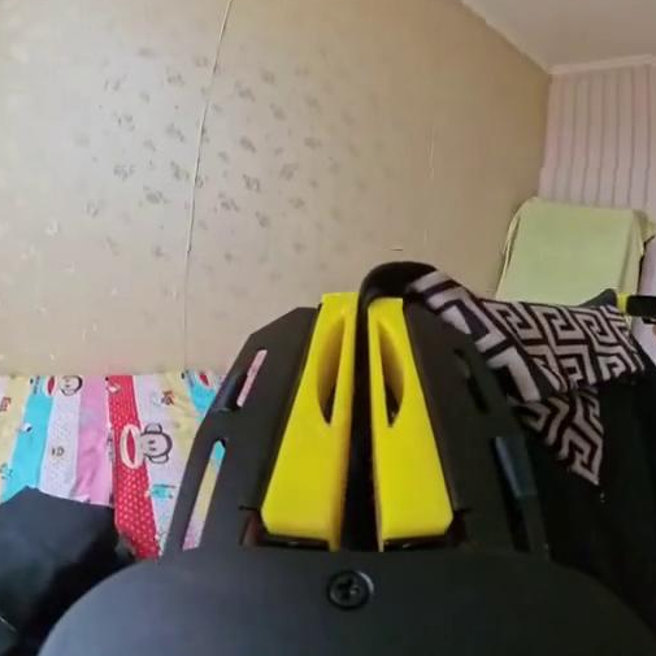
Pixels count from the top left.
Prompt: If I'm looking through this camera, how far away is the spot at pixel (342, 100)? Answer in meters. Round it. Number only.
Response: 1.46

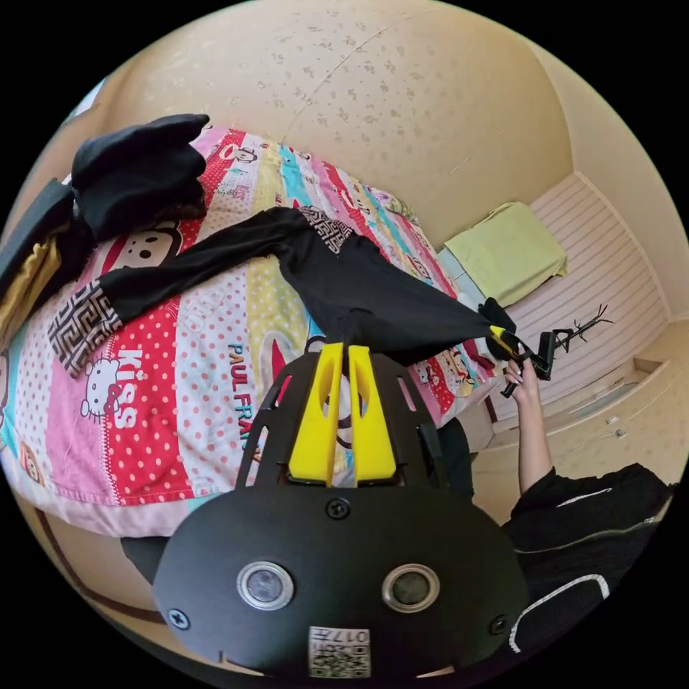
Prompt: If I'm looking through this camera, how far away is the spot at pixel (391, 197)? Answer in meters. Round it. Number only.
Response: 1.15

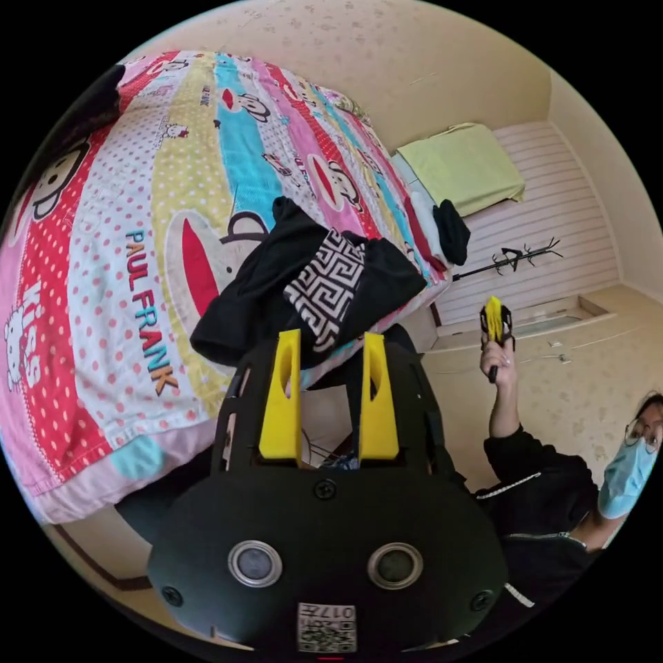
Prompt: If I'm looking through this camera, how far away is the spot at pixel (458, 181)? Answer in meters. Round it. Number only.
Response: 1.25

